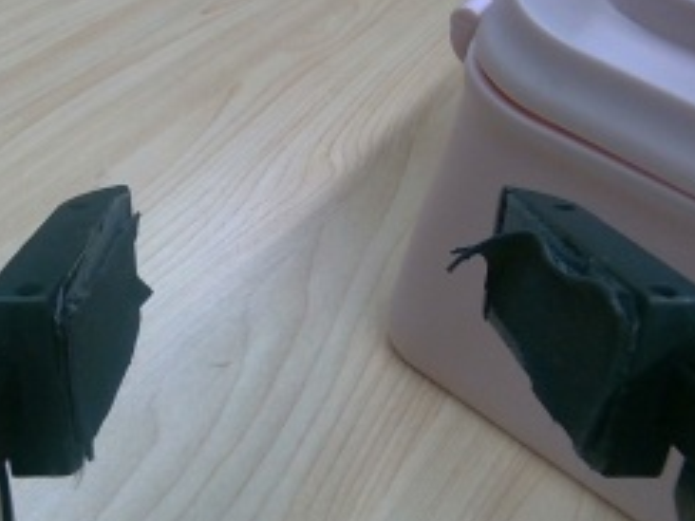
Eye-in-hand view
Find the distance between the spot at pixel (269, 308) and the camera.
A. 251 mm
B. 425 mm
A
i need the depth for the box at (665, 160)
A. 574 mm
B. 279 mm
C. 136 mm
C
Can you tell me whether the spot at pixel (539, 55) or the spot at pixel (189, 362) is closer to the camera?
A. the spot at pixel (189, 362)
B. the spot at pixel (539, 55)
B
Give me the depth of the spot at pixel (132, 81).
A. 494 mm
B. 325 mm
B
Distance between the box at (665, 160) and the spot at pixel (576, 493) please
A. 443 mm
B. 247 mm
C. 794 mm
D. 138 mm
D
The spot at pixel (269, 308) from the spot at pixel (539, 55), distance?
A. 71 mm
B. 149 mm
B
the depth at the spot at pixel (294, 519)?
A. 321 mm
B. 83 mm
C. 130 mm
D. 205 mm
D
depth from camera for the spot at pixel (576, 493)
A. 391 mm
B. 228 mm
B
